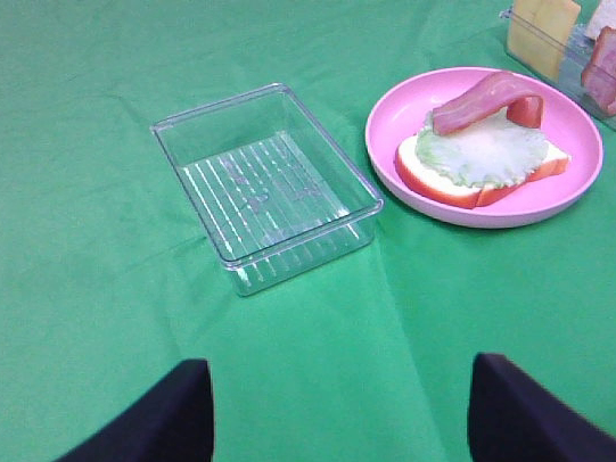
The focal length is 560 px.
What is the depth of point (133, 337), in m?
0.42
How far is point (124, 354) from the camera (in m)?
0.41
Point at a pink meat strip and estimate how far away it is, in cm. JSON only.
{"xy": [498, 90], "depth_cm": 50.7}
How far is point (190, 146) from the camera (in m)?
0.53
